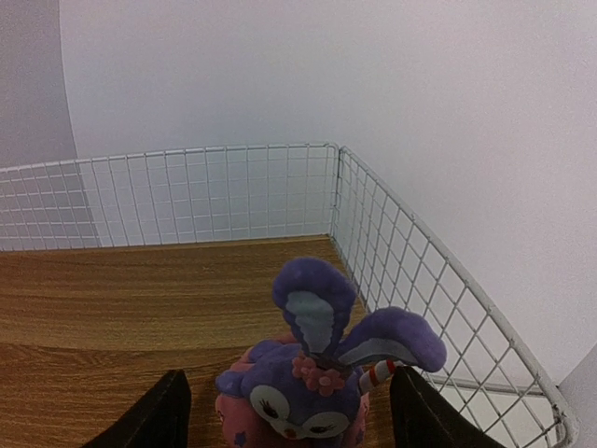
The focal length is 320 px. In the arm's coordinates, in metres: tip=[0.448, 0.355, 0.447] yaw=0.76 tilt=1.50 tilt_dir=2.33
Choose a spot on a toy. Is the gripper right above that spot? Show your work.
Toy: at (295, 392)
Going straight down, the gripper lands at: (289, 388)
Error right in the image: about 0.001 m
Error up in the image: about -0.011 m
Image right, in the arm's axes = (cos(yaw), sin(yaw)) = (cos(0.76), sin(0.76)) = (0.725, 0.689)
Image up, in the arm's axes = (-sin(yaw), cos(yaw)) = (-0.689, 0.725)
Move = error right * image right + error up * image up = 0.001 * (0.725, 0.689) + (-0.011) * (-0.689, 0.725) = (0.008, -0.007) m
New position = tip + move = (0.448, 0.355) + (0.008, -0.007) = (0.456, 0.348) m
Length of the move = sqrt(0.008^2 + (-0.007)^2) = 0.011 m
Lined up (within 0.02 m)? 0.011 < 0.02, so yes
